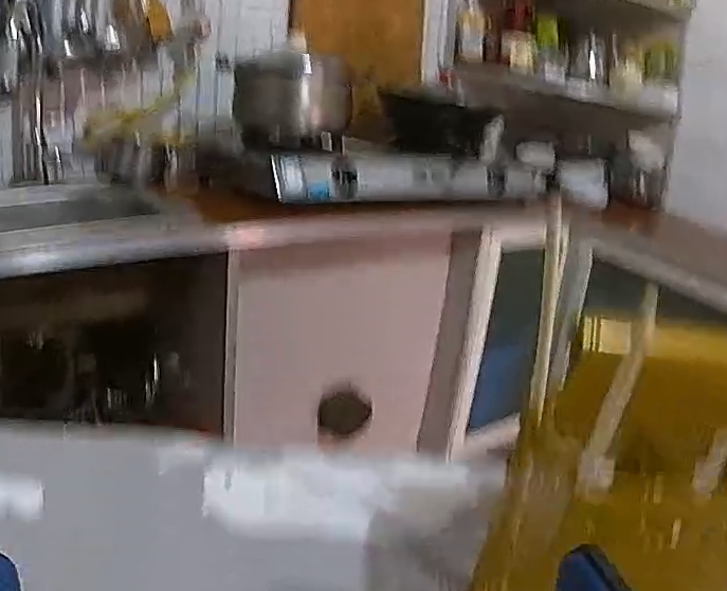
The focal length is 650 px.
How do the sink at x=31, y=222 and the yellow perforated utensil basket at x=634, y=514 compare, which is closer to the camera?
Going with the yellow perforated utensil basket.
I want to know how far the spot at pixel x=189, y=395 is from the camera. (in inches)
It's 48.6 in away.
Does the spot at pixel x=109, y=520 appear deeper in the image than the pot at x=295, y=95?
no
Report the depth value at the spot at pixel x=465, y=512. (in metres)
About 0.403 m.
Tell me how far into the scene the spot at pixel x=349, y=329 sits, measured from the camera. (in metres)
The depth is 1.311 m.
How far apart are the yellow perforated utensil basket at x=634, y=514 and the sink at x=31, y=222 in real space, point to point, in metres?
Close to 0.999 m.
